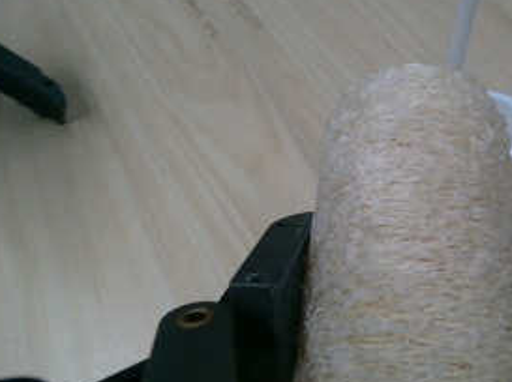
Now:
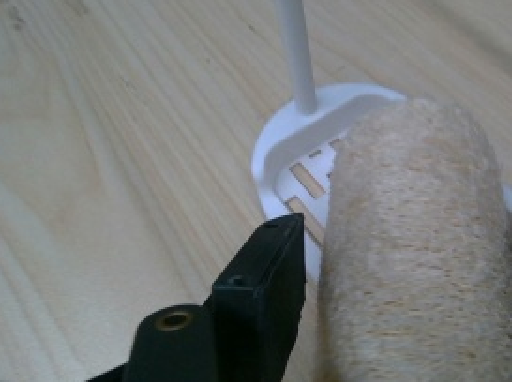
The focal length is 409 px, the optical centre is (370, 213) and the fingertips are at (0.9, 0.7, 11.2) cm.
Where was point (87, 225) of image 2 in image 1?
[275, 176]
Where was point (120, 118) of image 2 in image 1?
[293, 104]
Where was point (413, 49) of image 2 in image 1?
out of view
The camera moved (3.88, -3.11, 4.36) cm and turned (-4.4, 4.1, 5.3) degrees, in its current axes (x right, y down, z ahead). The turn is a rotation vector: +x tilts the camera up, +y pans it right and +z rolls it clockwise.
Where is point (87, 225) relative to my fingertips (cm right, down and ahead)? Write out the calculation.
Match in image 1: (275, 176)
Lens distortion: small
With the camera's turn undone = (275, 176) rotated by (4.4, -4.1, -5.3) degrees = (238, 154)
Shift in x = 238 - 87 = 151 px
Pixels from centre = 238 - 370 = -132 px
Depth = (focal length * move right - pixels from centre * move ahead) / shift = (409 * 3.88 - (-132) * 4.36) / 151 = (1586.92 - (-575.52)) / 151 = 2162.44 / 151 = 14.3 cm
Right of the camera = (x - centre x) * depth / focal length = (87 - 370) * 14.3 / 409 = -9.9 cm
Down from the camera = (y - centre y) * depth / focal length = (225 - 213) * 14.3 / 409 = 0.4 cm
From the fingertips = (right, down, depth) - fingertips = (-9.9, 0.4, 14.3) - (0.9, 0.7, 11.2) = (-10.8, -0.3, 3.1) cm
Between the fingers? no
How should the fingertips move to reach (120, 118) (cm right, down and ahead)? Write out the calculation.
Match in image 1: (293, 104)
Lens distortion: small
With the camera's turn undone = (293, 104) rotated by (4.4, -4.1, -5.3) degrees = (248, 77)
Shift in x = 248 - 120 = 128 px
Pixels from centre = 248 - 370 = -122 px
Depth = (focal length * move right - pixels from centre * move ahead) / shift = (409 * 3.88 - (-122) * 4.36) / 128 = (1586.92 - (-531.92)) / 128 = 2118.84 / 128 = 16.6 cm
Right of the camera = (x - centre x) * depth / focal length = (120 - 370) * 16.6 / 409 = -10.1 cm
Down from the camera = (y - centre y) * depth / focal length = (118 - 213) * 16.6 / 409 = -3.9 cm
From the fingertips = (right, down, depth) - fingertips = (-10.1, -3.9, 16.6) - (0.9, 0.7, 11.2) = (-11.0, -4.6, 5.4) cm
Between the fingers? no
